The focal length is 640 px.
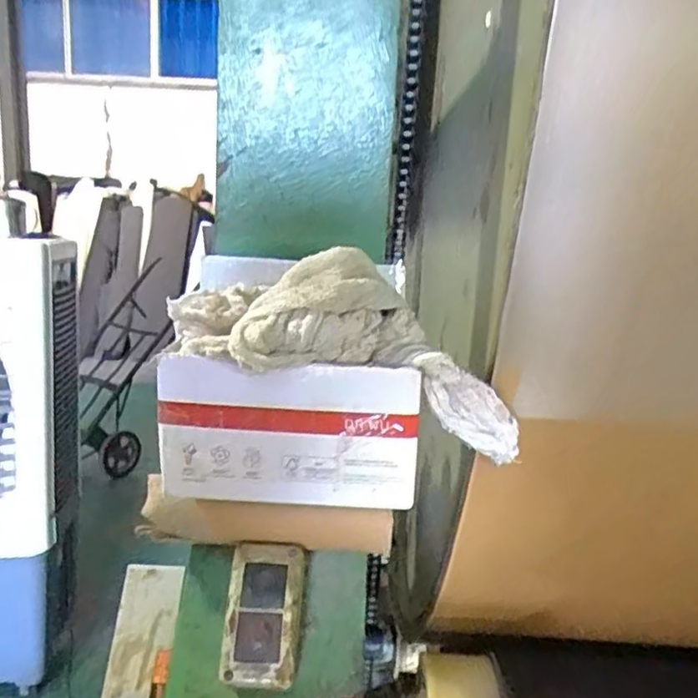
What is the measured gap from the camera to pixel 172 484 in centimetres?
37.0

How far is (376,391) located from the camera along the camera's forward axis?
357 mm

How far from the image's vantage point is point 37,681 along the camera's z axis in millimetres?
2160

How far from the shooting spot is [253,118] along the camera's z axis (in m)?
0.427

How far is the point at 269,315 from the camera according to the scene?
1.140ft

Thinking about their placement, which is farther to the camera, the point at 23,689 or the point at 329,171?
the point at 23,689

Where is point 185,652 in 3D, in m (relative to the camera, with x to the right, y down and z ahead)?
(-0.101, 0.188, 0.394)

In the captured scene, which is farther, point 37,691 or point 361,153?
point 37,691

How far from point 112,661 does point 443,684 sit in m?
0.341

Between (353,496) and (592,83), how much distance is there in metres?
0.259

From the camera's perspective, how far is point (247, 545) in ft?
1.293

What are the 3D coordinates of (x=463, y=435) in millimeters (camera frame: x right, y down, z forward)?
(71, 53, 392)

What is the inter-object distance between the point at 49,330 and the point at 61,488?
1.734 feet

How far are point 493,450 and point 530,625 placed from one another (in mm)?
344

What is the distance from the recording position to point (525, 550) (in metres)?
0.553

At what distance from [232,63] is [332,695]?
0.402 meters

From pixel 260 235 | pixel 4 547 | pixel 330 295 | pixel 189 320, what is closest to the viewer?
pixel 330 295

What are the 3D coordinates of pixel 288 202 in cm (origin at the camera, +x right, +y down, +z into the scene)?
(-4.2, -10.1, 43.8)

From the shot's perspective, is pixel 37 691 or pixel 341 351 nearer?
pixel 341 351

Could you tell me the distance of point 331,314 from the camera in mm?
353

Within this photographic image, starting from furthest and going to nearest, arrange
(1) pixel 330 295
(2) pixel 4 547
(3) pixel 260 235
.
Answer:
(2) pixel 4 547 → (3) pixel 260 235 → (1) pixel 330 295

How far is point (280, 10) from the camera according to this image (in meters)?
0.417

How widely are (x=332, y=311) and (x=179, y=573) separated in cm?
21.0
